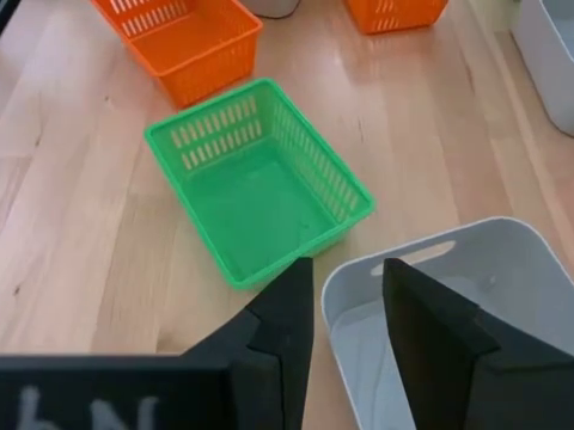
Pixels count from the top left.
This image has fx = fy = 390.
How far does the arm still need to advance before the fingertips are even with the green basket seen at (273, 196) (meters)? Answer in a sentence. Looking down the gripper's axis, the fingertips are behind the green basket seen at (273, 196) by 0.224 meters.
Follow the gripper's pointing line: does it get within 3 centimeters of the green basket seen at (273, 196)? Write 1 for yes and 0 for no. 0
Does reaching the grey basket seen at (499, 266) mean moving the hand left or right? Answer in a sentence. Horizontally, the grey basket seen at (499, 266) is offset from the gripper to the right.
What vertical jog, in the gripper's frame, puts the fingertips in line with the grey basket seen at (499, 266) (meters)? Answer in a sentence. For the arm to point straight at the grey basket seen at (499, 266), its up/down shift in the gripper frame is 0.072 meters down.
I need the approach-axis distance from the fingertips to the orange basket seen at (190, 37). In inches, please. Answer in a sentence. The remaining forward travel before the fingers are even with the orange basket seen at (190, 37) is 15.3 inches.
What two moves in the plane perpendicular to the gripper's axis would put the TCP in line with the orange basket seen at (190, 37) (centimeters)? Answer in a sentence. The sideways and vertical offset from the gripper's axis to the orange basket seen at (190, 37) is 15.0 centimeters left and 9.2 centimeters up.
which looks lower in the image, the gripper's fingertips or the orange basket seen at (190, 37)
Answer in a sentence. In the image, the gripper's fingertips appear lower than the orange basket seen at (190, 37).
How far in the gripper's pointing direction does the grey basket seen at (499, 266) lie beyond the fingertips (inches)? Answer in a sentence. The along-axis distance from the fingertips to the grey basket seen at (499, 266) works out to 5.6 inches.
